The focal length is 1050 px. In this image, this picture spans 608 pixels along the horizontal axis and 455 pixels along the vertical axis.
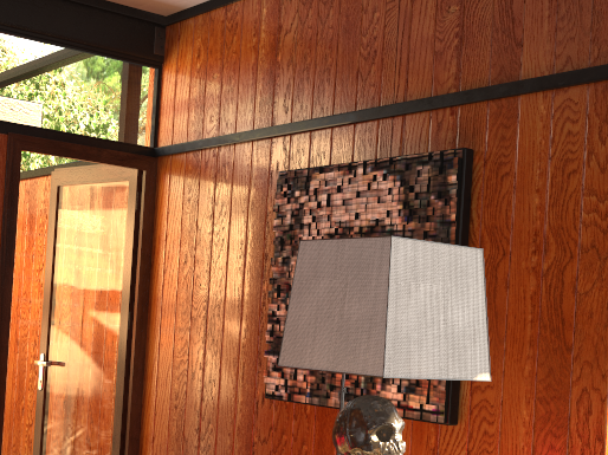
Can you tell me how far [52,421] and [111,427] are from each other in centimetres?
45

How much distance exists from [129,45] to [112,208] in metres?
0.76

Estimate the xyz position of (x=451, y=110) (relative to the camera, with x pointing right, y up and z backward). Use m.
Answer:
(0.47, 0.38, -3.51)

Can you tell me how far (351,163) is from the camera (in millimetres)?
3754

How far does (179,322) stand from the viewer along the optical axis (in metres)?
4.55

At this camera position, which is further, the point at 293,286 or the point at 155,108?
the point at 155,108

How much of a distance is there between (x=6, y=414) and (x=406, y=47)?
333 cm

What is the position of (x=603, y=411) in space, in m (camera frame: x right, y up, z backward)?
(0.82, -0.51, -2.95)

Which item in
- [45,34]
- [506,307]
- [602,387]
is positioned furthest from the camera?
[45,34]

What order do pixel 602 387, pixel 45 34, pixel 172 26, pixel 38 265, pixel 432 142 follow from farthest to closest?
pixel 38 265, pixel 172 26, pixel 45 34, pixel 432 142, pixel 602 387

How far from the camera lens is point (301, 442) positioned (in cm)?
387

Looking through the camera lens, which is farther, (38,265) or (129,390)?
(38,265)

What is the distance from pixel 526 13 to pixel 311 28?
101 centimetres

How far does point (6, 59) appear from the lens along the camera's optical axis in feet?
14.3

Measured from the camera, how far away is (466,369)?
7.11 feet

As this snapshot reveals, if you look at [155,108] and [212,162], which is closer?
[212,162]

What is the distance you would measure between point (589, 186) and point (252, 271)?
5.03 feet

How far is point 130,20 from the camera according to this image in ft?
15.6

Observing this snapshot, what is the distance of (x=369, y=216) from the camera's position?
3.64 m

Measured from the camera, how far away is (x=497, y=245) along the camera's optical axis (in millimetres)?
3299

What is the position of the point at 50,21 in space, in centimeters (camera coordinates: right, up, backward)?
(-109, 88, -449)

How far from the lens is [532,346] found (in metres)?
3.16

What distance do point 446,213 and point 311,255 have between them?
123 cm
